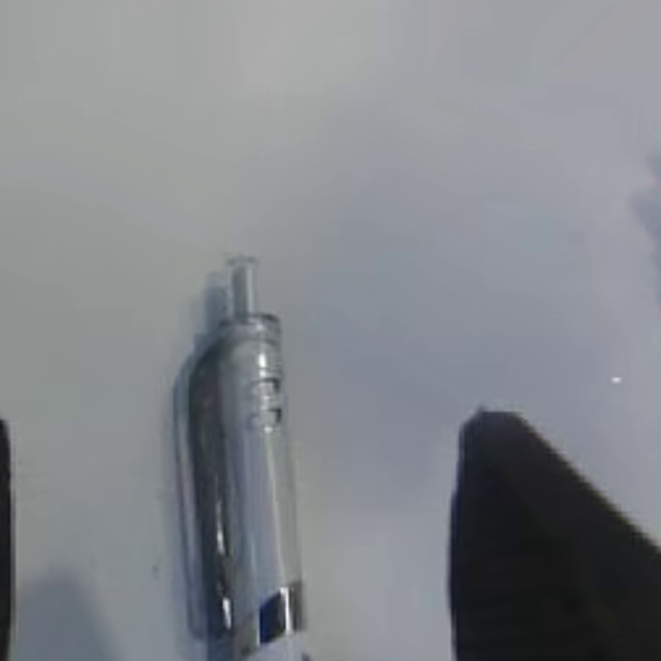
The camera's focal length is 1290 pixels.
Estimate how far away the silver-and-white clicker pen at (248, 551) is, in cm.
20.5
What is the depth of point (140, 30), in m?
0.246
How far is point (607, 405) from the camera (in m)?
0.214
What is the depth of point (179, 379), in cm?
21.2
